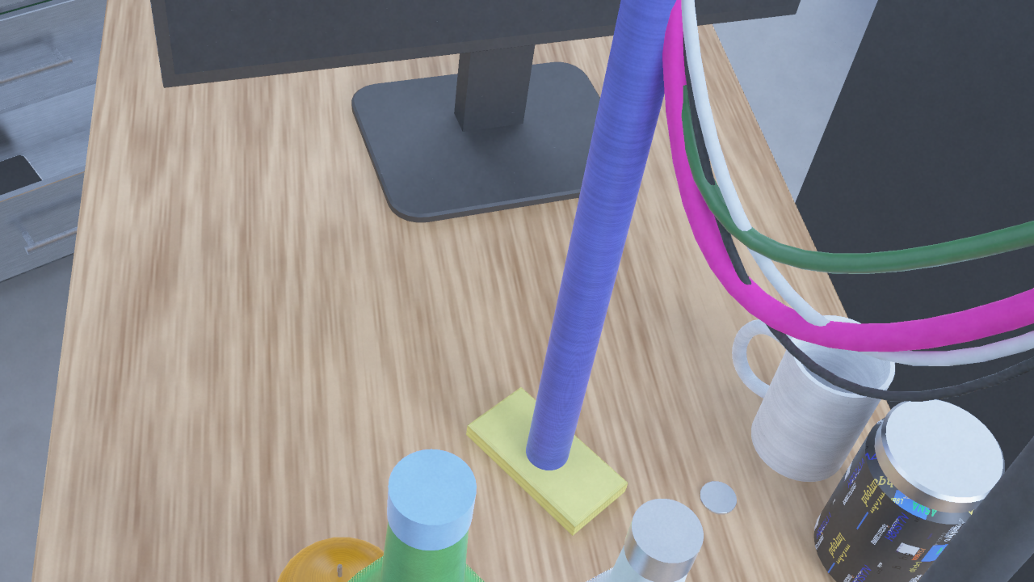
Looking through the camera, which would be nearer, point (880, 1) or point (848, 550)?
point (848, 550)

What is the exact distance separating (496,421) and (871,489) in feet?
0.798

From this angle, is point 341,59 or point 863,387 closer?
point 863,387

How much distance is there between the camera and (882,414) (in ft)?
2.671

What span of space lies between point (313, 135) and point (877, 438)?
0.528m

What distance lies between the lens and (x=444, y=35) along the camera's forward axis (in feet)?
2.825

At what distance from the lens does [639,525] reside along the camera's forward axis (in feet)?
1.515

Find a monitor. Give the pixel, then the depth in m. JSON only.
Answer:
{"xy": [430, 119], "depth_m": 0.961}

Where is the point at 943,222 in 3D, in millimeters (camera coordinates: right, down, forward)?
(523, -84, 1376)

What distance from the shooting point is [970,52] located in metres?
1.306

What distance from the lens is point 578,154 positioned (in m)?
0.953

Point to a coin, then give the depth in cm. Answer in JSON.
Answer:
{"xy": [718, 497], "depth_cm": 74.8}

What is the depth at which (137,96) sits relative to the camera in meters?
0.953

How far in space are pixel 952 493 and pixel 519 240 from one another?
390mm

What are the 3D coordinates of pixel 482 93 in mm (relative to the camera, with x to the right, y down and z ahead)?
(-28, -164, 931)

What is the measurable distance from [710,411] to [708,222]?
0.303m

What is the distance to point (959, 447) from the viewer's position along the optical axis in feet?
2.114

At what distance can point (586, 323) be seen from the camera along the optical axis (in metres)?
0.622
